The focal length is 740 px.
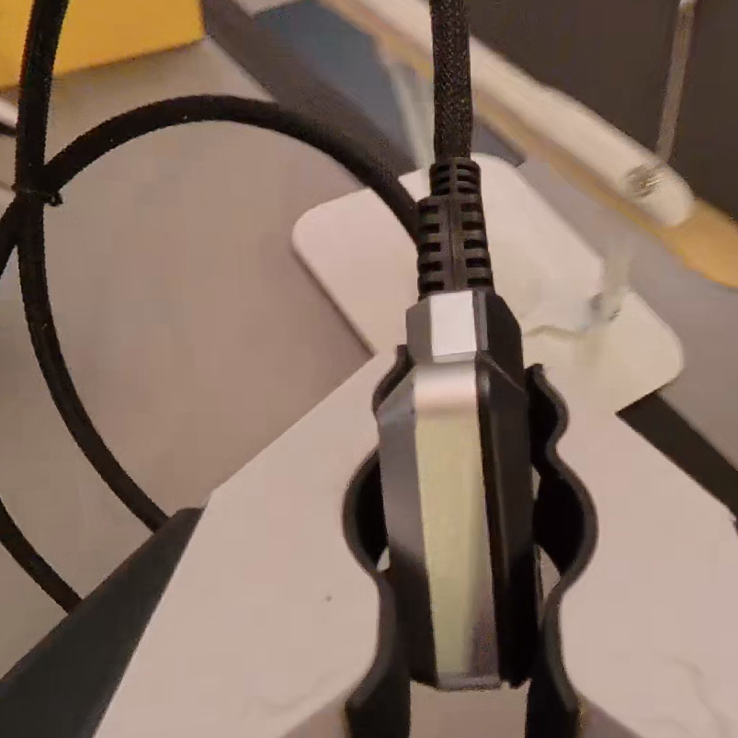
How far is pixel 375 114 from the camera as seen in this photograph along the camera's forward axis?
1.885ft

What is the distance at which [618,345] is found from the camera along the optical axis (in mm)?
441

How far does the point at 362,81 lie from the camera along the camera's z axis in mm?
600

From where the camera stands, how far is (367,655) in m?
0.07

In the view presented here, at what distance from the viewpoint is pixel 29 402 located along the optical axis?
42.1 centimetres

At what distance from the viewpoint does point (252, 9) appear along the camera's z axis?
25.59 inches

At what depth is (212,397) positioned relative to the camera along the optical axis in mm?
423

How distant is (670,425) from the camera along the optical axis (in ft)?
1.35
